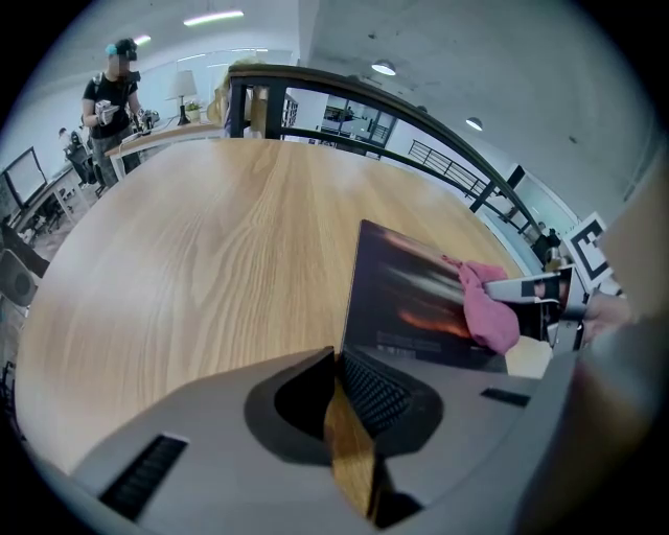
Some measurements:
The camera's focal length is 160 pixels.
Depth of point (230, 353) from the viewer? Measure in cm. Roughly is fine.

8 centimeters.

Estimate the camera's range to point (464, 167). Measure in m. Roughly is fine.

3.94 meters.

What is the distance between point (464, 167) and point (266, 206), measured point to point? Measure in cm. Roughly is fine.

684 centimeters.

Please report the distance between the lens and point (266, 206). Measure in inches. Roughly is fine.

7 inches.

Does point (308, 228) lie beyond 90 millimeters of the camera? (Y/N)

Y.

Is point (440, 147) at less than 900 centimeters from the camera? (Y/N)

Y.

